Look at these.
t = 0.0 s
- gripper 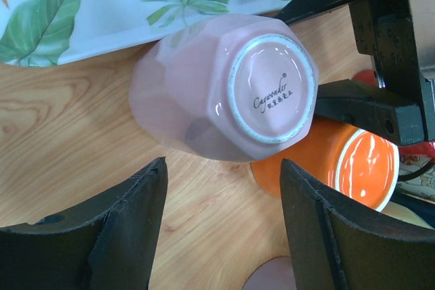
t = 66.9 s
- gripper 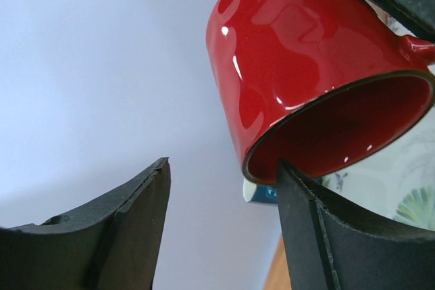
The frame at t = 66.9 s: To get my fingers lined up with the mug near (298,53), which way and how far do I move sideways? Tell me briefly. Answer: Probably 2.9 cm right.
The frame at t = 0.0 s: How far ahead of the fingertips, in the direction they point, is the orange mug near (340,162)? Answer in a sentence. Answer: The orange mug near (340,162) is 2.2 cm ahead.
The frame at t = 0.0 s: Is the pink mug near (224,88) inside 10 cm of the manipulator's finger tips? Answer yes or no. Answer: yes
